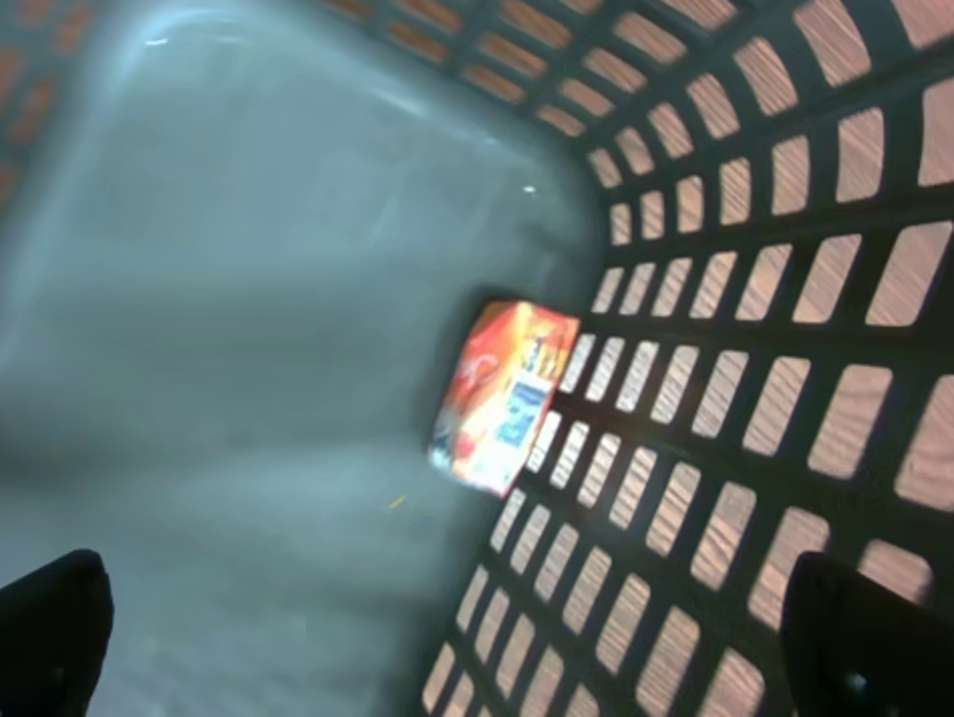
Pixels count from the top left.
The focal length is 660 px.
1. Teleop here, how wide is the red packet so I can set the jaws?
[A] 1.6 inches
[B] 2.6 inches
A
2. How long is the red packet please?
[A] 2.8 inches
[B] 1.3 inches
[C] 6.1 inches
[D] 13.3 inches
A
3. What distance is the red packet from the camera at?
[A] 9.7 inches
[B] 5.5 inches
A
